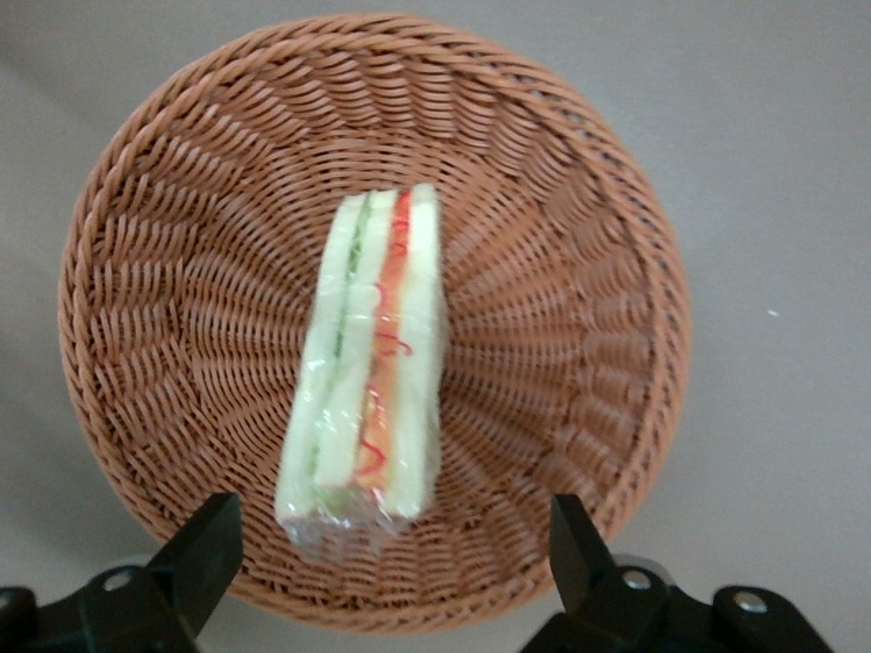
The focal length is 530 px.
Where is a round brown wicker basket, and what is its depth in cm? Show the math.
Location: (598, 204)
Edges: (134, 515), (609, 131)
Size in pixels = √((609 − 134)² + (515 − 131)²) = 611 px
True size ≈ 28.9 cm
Distance = focal length × true size / size in pixels = 530 × 28.9 / 611 = 25.1 cm
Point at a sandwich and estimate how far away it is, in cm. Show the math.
Location: (366, 367)
Edges: (301, 357), (440, 383)
Size in pixels = √((440 − 301)² + (383 − 357)²) = 141 px
True size ≈ 5.4 cm
Distance = focal length × true size / size in pixels = 530 × 5.4 / 141 = 20.3 cm
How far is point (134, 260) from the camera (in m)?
0.261
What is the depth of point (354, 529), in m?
0.179
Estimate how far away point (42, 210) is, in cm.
29.5
